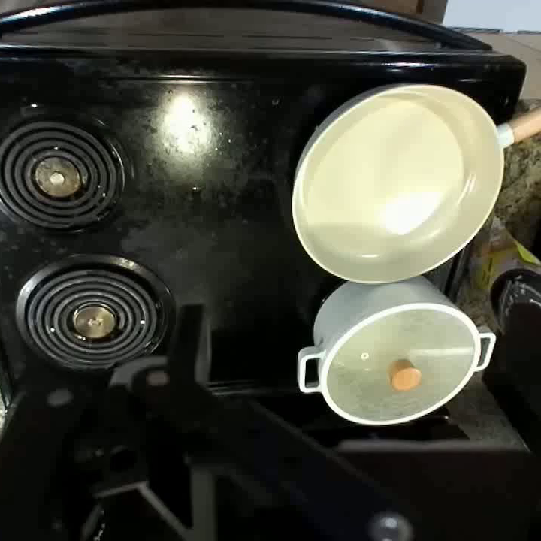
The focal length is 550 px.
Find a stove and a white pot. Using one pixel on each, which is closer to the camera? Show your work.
Stove: at (122, 121), depth: about 66.9 cm
White pot: at (399, 354), depth: about 85.6 cm
Compare the depths: 66.9 < 85.6
Closer: stove
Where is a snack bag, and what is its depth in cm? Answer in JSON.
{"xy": [515, 279], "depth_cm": 83.6}
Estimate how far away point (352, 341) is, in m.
0.816
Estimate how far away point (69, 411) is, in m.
0.102
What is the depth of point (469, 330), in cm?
80.8
